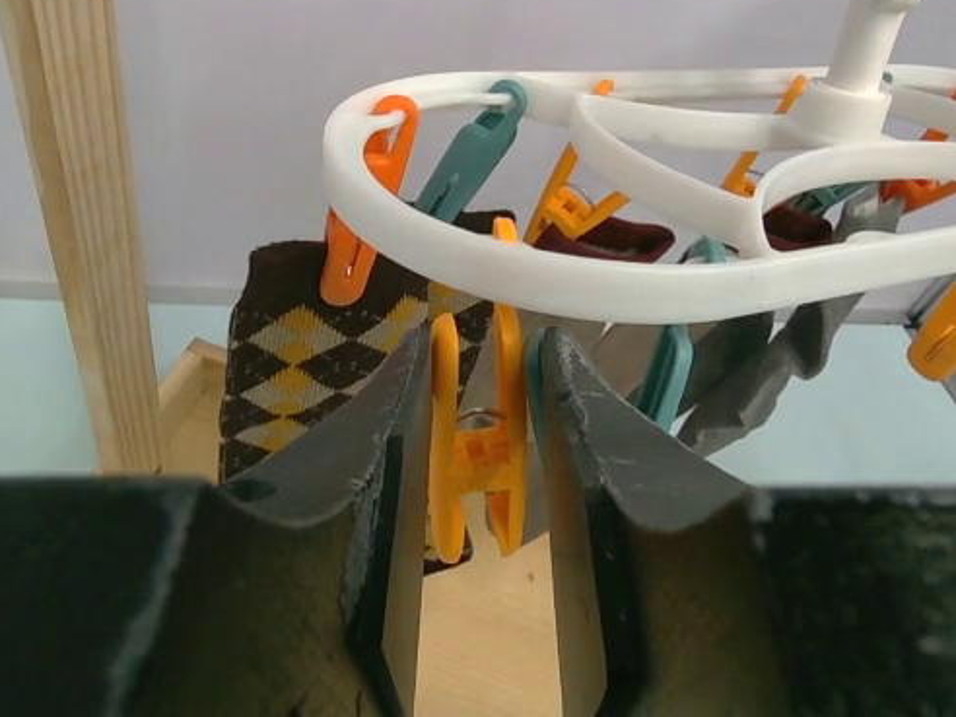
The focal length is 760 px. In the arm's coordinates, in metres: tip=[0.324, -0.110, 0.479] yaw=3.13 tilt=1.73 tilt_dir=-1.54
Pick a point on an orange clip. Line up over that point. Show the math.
Orange clip: pixel (478, 455)
Spot straight below the gripper: (488, 346)
Error right in the image ≈ 0.002 m
Error up in the image ≈ -0.013 m
Image right, in the arm's axes = (cos(yaw), sin(yaw)) = (cos(3.13), sin(3.13)) = (-1.000, 0.012)
Image up, in the arm's axes = (-sin(yaw), cos(yaw)) = (-0.012, -1.000)
Move = error right * image right + error up * image up = 0.002 * (-1.000, 0.012) + (-0.013) * (-0.012, -1.000) = (-0.002, 0.013) m
Target = tip + move = (0.324, -0.110) + (-0.002, 0.013) = (0.322, -0.097) m
Distance to move = sqrt((-0.002)^2 + 0.013^2) = 0.013 m
Lined up before the move (within 0.02 m)? 0.013 < 0.02, so yes
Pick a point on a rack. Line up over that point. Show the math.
Rack: pixel (65, 135)
Spot straight below the gripper: (488, 346)
Error right in the image ≈ -0.165 m
Error up in the image ≈ 0.174 m
Image right, in the arm's axes = (cos(yaw), sin(yaw)) = (cos(3.13), sin(3.13)) = (-1.000, 0.012)
Image up, in the arm's axes = (-sin(yaw), cos(yaw)) = (-0.012, -1.000)
Move = error right * image right + error up * image up = -0.165 * (-1.000, 0.012) + 0.174 * (-0.012, -1.000) = (0.163, -0.176) m
Target = tip + move = (0.324, -0.110) + (0.163, -0.176) = (0.487, -0.286) m
Distance to move = sqrt(0.163^2 + (-0.176)^2) = 0.240 m
Lined up before the move (within 0.02 m)? 0.240 >= 0.02, so no
